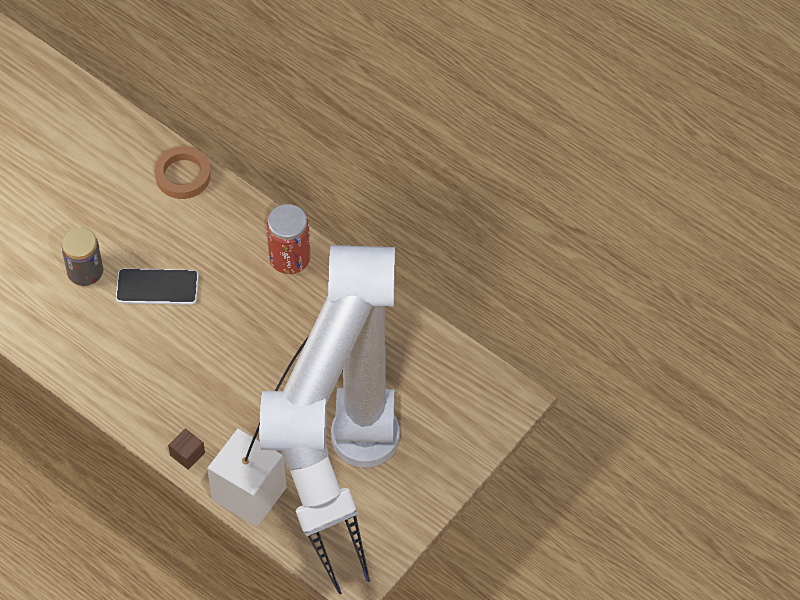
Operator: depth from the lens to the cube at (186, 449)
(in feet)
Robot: 14.6
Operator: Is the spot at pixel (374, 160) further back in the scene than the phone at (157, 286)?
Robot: yes
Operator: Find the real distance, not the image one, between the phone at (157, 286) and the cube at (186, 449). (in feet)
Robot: 1.3
